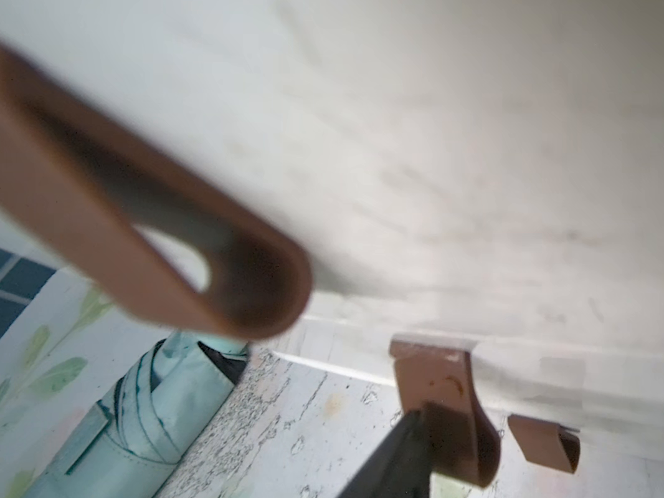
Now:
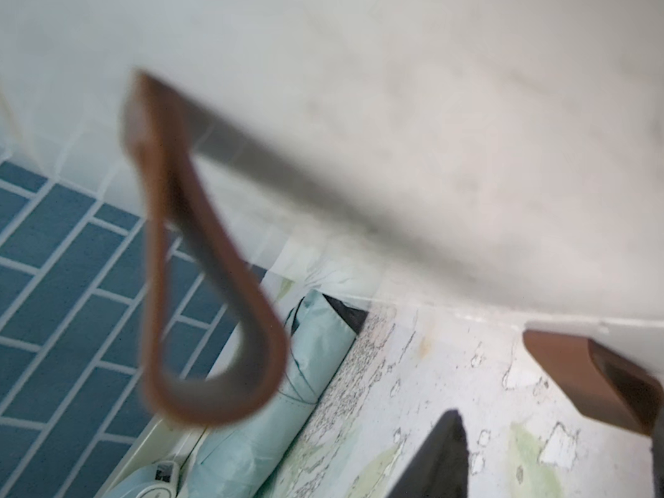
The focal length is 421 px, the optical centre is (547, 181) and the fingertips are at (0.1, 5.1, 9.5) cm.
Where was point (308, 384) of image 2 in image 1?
[173, 443]
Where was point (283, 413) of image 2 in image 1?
[139, 478]
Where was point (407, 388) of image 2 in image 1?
[313, 446]
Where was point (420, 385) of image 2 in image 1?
[330, 443]
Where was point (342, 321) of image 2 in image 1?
[220, 374]
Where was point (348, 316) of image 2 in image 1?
[227, 368]
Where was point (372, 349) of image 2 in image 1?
[259, 404]
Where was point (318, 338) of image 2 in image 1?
[190, 394]
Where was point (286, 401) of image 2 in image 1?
[145, 465]
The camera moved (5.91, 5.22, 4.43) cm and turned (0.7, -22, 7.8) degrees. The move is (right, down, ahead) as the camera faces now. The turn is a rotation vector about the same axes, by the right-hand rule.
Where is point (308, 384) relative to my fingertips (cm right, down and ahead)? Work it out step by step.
Match in image 1: (173, 443)
Lens distortion: small
With the camera's turn undone = (173, 443) rotated by (-0.7, 22, -7.8) degrees = (424, 427)
Disparity in x = 424 - 308 = 116 px
Pixels from centre = 424 - 547 = -123 px
Depth = (focal length × move right - pixels from centre × move ahead) / disparity = (421 × 5.91 - (-123) × 4.43) / 116 = (2488.11 - (-544.89)) / 116 = 3033 / 116 = 26.1 cm
Right of the camera ≈ -14.9 cm
Down from the camera ≈ 11.8 cm
From the fingertips = (right, down, depth) - fingertips = (-14.9, 11.8, 26.1) - (0.1, 5.1, 9.5) = (-15.0, 6.7, 16.6) cm
Between the fingers? no
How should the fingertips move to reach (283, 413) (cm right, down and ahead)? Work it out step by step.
Match in image 1: (139, 478)
Lens distortion: small
With the camera's turn undone = (139, 478) rotated by (-0.7, 22, -7.8) degrees = (406, 453)
Disparity in x = 406 - 283 = 123 px
Pixels from centre = 406 - 547 = -141 px
Depth = (focal length × move right - pixels from centre × move ahead) / disparity = (421 × 5.91 - (-141) × 4.43) / 123 = (2488.11 - (-624.63)) / 123 = 3112.74 / 123 = 25.3 cm
Right of the camera ≈ -16.0 cm
Down from the camera ≈ 13.0 cm
From the fingertips = (right, down, depth) - fingertips = (-16.0, 13.0, 25.3) - (0.1, 5.1, 9.5) = (-16.1, 7.9, 15.8) cm
Between the fingers? no
